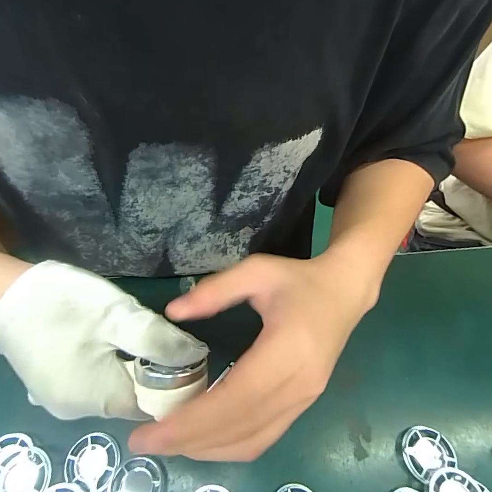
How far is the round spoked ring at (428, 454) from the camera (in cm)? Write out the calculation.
Edges: (404, 430), (431, 477)
Actual size ≈ 4.2 cm
Size in pixels = √((431 − 404)² + (477 − 430)²) = 54 px
Focal length ≈ 320 px
Depth = focal length × actual size / size in pixels = 320 × 4.2 / 54 = 24.9 cm
